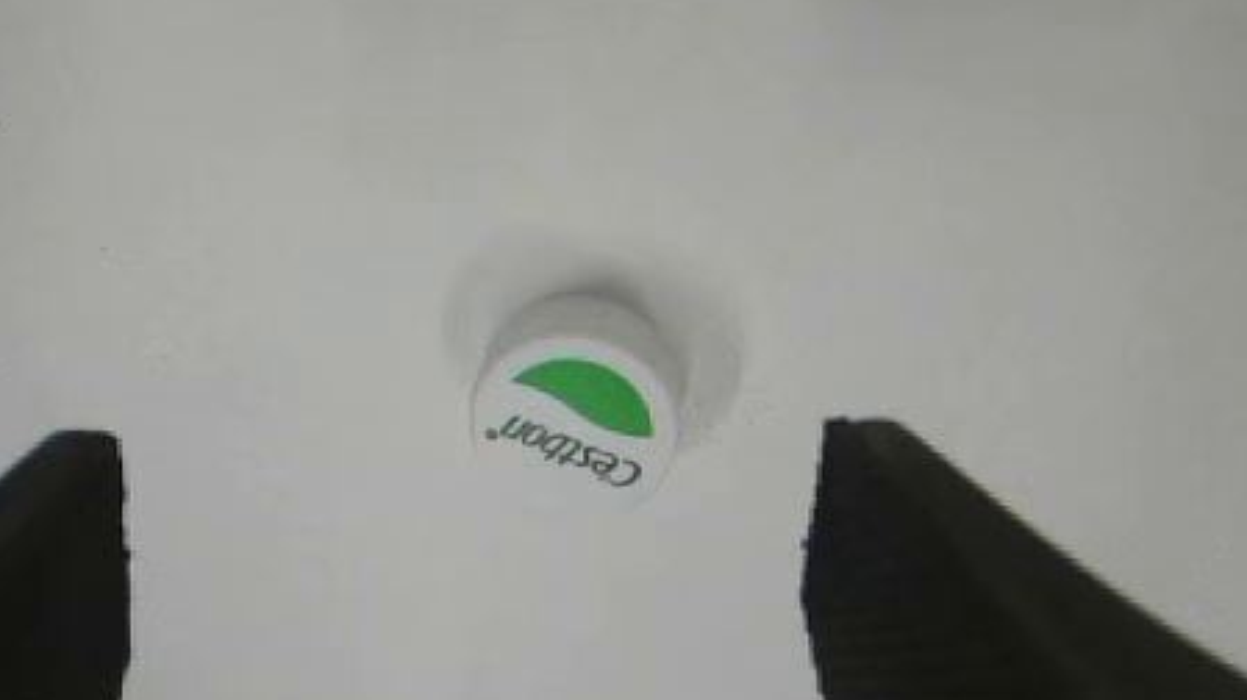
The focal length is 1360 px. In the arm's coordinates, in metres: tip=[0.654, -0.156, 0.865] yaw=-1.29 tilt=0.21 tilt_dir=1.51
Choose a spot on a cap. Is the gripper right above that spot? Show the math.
Cap: at (570, 404)
Spot straight below the gripper: (562, 248)
Offset right in the image ~ 0.002 m
Offset up in the image ~ -0.021 m
Image right, in the arm's axes = (cos(yaw), sin(yaw)) = (cos(-1.29), sin(-1.29)) = (0.277, -0.961)
Image up, in the arm's axes = (-sin(yaw), cos(yaw)) = (0.961, 0.277)
Move = offset right * image right + offset up * image up = 0.002 * (0.277, -0.961) + (-0.021) * (0.961, 0.277) = (-0.020, -0.008) m
Goal = tip + move = (0.654, -0.156) + (-0.020, -0.008) = (0.634, -0.164) m
Length of the move = sqrt((-0.020)**2 + (-0.008)**2) = 0.022 m
Lined up (within 0.02 m)? 0.022 >= 0.02, so no
